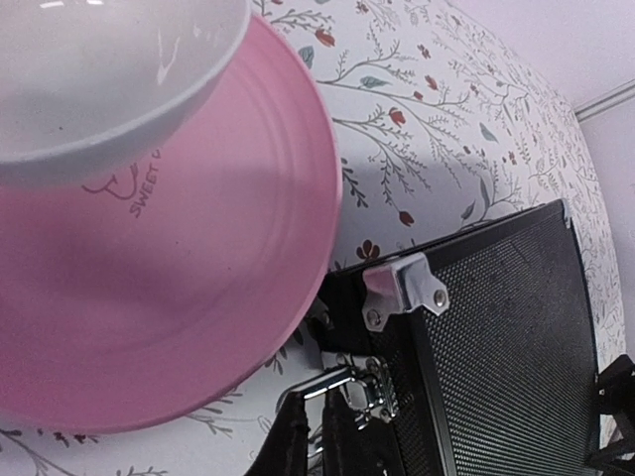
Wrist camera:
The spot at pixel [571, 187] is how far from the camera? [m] 0.406 m
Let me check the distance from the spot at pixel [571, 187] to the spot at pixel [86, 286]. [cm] 56.5 cm
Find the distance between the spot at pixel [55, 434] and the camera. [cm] 8.6 cm
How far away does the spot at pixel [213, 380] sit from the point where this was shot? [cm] 10.1 cm
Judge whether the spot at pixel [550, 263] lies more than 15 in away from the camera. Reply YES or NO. NO
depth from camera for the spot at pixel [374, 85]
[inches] 8.5 in
